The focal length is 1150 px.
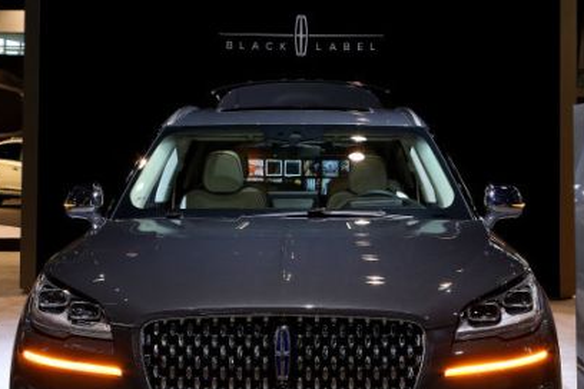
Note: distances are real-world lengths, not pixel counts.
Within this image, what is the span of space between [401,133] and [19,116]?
19.5m

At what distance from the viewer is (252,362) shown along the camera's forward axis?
9.65ft

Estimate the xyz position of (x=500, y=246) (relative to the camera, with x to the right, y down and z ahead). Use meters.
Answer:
(0.65, 0.16, 3.61)

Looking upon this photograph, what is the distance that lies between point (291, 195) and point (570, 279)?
651cm

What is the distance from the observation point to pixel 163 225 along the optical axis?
151 inches

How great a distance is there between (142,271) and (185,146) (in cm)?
166

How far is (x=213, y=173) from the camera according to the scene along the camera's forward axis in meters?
4.48

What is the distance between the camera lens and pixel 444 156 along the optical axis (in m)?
4.42

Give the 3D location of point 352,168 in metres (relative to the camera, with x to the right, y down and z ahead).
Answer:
(0.23, -0.10, 4.42)

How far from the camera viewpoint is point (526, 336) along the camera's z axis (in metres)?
3.08

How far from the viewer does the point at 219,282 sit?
3097 millimetres

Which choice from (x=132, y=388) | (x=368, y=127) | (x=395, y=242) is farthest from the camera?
(x=368, y=127)

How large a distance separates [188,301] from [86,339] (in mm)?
294

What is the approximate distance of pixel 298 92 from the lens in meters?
9.05

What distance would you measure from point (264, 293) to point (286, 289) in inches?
2.6

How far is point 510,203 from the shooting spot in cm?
422

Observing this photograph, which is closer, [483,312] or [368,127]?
[483,312]

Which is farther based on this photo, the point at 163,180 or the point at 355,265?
the point at 163,180

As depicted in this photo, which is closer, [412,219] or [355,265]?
[355,265]

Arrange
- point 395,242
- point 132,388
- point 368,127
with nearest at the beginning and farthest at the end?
point 132,388, point 395,242, point 368,127

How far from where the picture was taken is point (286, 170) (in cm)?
536

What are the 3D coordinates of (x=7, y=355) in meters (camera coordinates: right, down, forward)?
(-1.74, 0.98, 7.01)

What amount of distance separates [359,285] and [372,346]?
20cm
